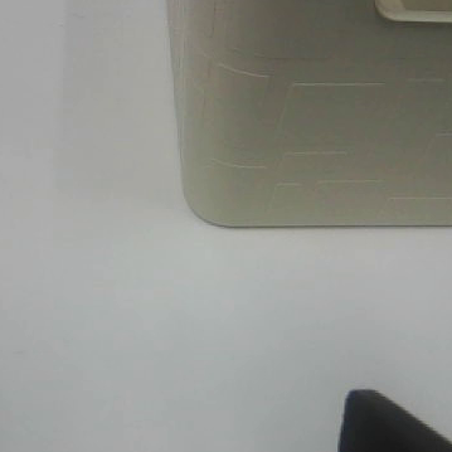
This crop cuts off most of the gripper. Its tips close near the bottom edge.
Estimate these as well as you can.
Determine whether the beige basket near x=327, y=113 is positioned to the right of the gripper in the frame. Yes.
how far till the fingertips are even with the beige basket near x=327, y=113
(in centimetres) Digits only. 23.1
